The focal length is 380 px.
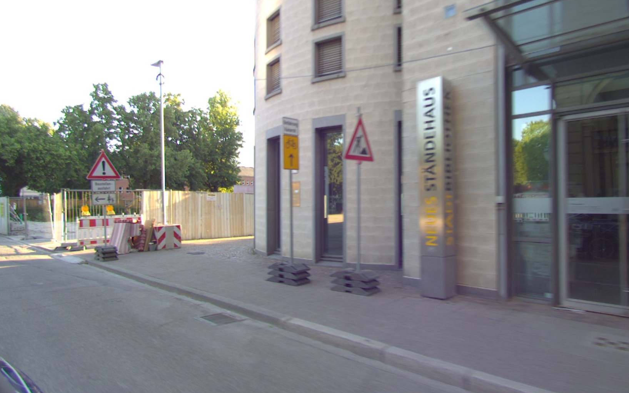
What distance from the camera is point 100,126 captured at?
4326 cm

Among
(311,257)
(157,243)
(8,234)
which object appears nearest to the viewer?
(311,257)

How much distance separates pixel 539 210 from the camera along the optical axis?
543cm

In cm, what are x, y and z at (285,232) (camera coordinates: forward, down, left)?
(1080, 99, 80)

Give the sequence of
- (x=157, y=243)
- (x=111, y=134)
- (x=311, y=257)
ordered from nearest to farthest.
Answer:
(x=311, y=257)
(x=157, y=243)
(x=111, y=134)

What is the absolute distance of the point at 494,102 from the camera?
560 centimetres

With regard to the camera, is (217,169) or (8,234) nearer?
(8,234)

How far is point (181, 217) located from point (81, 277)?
736 cm

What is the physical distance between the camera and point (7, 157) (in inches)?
1388

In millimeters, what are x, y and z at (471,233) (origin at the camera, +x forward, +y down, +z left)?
(5841, 564, -2437)

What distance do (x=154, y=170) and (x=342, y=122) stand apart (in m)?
46.0

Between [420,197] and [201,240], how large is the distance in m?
12.2

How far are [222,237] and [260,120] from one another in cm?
809

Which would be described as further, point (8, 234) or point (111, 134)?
point (111, 134)

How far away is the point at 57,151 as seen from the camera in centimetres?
3810

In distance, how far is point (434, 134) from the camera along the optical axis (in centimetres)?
583

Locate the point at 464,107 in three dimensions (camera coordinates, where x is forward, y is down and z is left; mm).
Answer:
(5925, -1356, -2349)

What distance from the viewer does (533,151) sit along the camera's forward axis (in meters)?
5.47

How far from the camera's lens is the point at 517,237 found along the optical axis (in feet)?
18.2

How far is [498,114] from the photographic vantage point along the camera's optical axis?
560 cm

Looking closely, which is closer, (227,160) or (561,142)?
(561,142)

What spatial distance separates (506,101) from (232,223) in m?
14.1

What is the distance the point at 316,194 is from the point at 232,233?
979 centimetres
